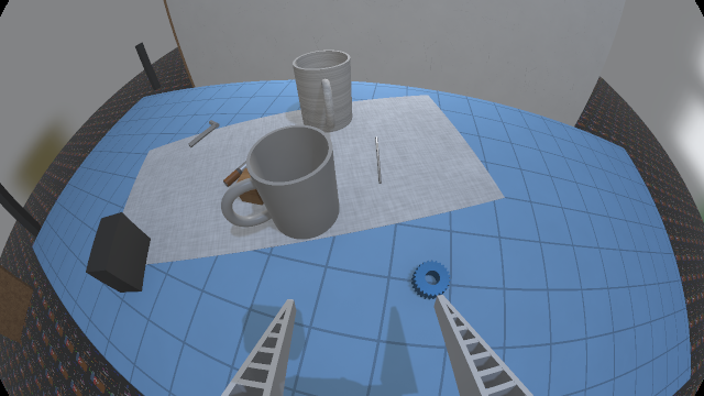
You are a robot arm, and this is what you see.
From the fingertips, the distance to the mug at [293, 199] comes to 9.3 centimeters.
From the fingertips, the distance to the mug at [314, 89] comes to 24.3 centimeters.
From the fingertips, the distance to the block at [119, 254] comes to 24.6 centimeters.
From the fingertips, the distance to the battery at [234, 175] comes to 22.1 centimeters.
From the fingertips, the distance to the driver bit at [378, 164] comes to 18.2 centimeters.
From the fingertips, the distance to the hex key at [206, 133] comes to 35.7 centimeters.
